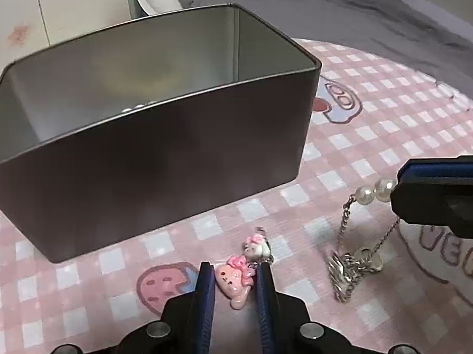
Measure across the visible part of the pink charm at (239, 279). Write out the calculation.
Real span ≈ 1.6 cm
Opposite edges: (222, 291), (254, 270)
Apparent span = √((254 − 222)² + (291 − 270)²) = 38 px
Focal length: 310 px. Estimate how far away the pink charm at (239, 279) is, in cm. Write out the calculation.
Depth = focal length × real span / apparent span = 310 × 1.6 / 38 = 13.1 cm
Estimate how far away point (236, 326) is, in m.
0.115
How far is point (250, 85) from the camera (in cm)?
10.3
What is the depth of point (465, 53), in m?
0.745
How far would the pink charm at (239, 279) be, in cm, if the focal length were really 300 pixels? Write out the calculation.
Depth = focal length × real span / apparent span = 300 × 1.6 / 38 = 12.6 cm
